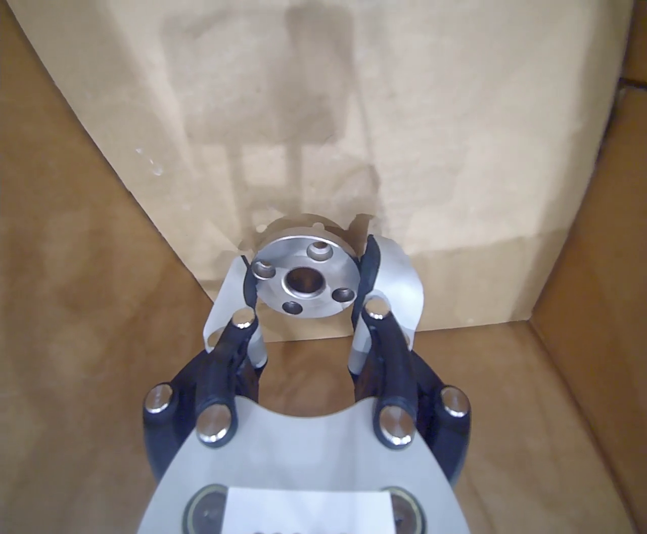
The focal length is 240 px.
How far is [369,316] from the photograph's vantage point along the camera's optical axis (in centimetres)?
8.5

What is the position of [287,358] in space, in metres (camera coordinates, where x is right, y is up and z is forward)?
(-0.021, -0.079, 0.189)

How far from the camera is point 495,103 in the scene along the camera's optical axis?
0.276ft

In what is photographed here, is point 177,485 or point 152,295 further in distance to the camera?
point 152,295

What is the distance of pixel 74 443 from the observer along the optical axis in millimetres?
82

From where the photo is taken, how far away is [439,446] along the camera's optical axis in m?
0.06

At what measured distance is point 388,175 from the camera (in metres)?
0.10

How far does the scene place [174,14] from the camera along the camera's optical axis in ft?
0.24

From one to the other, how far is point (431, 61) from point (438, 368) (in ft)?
0.55

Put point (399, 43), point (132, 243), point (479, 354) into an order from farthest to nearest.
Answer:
point (479, 354) > point (132, 243) > point (399, 43)

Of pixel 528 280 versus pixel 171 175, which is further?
pixel 528 280

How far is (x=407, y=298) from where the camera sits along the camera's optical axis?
91mm

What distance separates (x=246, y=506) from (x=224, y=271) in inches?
4.86

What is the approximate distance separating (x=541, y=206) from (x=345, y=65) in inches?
4.32

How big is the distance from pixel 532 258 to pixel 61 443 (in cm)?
22.9

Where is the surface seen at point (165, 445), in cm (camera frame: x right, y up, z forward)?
(-3.9, -4.9, 6.1)

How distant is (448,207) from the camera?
112 millimetres
